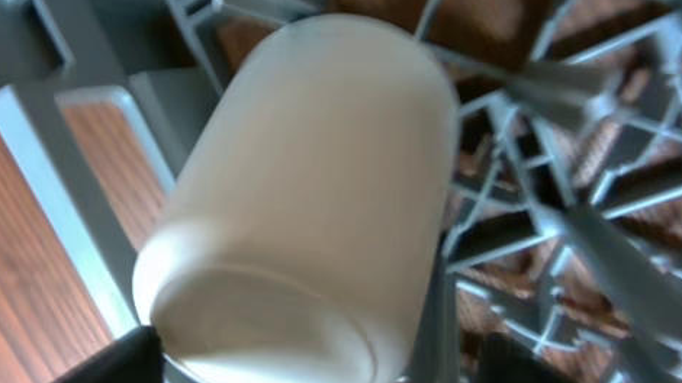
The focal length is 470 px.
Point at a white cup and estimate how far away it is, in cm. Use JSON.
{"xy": [283, 269], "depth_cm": 8.7}
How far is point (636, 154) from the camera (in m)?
0.143
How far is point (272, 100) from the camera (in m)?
0.111
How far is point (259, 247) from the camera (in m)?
0.088
